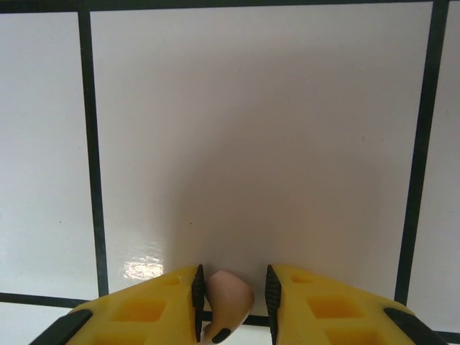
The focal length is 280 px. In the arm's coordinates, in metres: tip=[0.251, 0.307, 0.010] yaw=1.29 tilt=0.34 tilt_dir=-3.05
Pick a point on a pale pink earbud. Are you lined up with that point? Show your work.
Pale pink earbud: pixel (226, 305)
Where the gripper would land: (236, 280)
Gap right in the image: about -0.002 m
Gap up in the image: about -0.007 m
Image right, in the arm's axes = (cos(yaw), sin(yaw)) = (cos(1.29), sin(1.29)) = (0.277, 0.961)
Image up, in the arm's axes = (-sin(yaw), cos(yaw)) = (-0.961, 0.277)
Move = gap right * image right + gap up * image up = -0.002 * (0.277, 0.961) + (-0.007) * (-0.961, 0.277) = (0.006, -0.004) m
Target = tip + move = (0.251, 0.307) + (0.006, -0.004) = (0.257, 0.303) m
Distance to move = sqrt(0.006^2 + (-0.004)^2) = 0.007 m
Lined up (within 0.02 m)? 0.007 < 0.02, so yes
